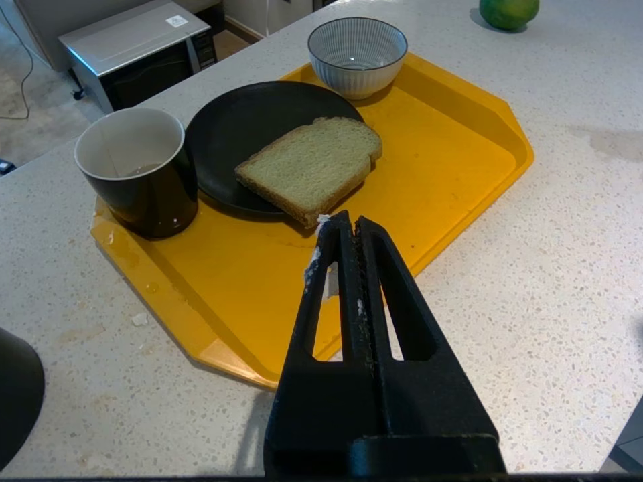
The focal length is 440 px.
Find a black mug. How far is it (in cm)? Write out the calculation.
Position in the image: (132, 152)
Edges: (109, 114), (185, 226)
Size in pixels = sqrt((185 - 109)^2 + (226 - 114)^2) = 135 px
Actual size ≈ 12.0 cm
Distance = focal length * actual size / size in pixels = 440 * 12.0 / 135 = 39.1 cm
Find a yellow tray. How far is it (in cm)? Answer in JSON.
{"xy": [215, 276], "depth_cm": 40.1}
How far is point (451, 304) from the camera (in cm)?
38.3
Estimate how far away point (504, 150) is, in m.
0.496
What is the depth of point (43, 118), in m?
1.977
